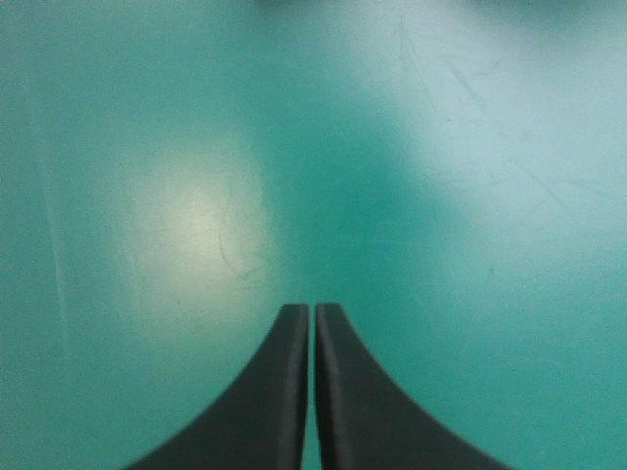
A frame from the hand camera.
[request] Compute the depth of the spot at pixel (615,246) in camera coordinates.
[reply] 7.9 in.
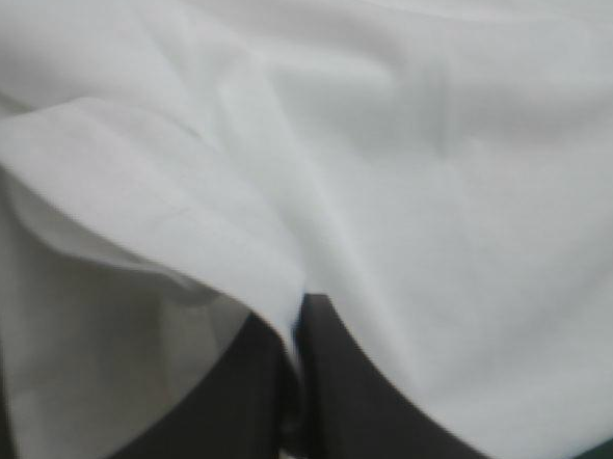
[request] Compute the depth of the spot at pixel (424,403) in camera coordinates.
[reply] 7.7 in.
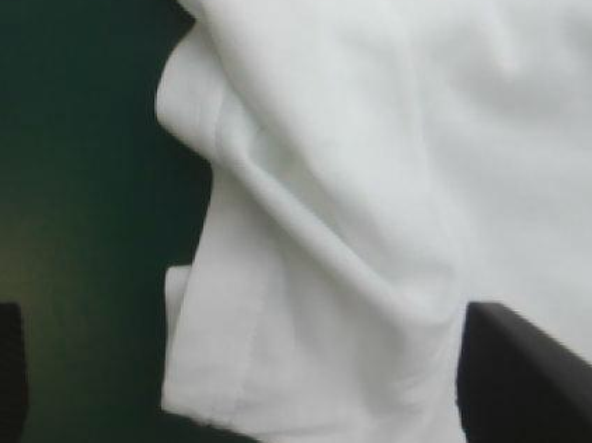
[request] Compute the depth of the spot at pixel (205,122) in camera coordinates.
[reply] 8.2 in.
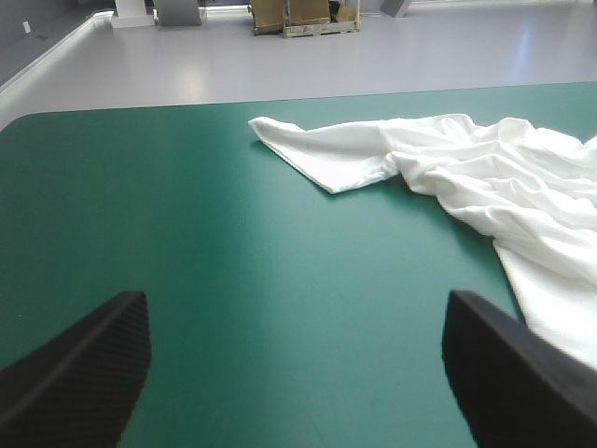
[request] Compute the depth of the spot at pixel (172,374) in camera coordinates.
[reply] 10.6 in.
